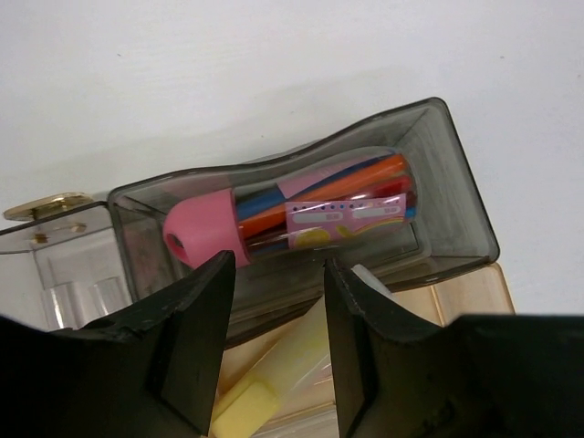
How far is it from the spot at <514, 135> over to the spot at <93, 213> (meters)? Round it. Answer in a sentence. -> The spot at <514, 135> and the spot at <93, 213> sit about 0.25 m from each other.
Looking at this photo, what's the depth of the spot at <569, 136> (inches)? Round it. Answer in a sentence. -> The spot at <569, 136> lies at roughly 9 in from the camera.
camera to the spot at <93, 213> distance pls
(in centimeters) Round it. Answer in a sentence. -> The spot at <93, 213> has a depth from the camera of 16 cm.
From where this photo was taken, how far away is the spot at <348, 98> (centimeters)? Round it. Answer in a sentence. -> The z-distance from the camera to the spot at <348, 98> is 23 cm.
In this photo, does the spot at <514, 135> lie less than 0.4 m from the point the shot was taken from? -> yes
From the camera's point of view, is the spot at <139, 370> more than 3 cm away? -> yes
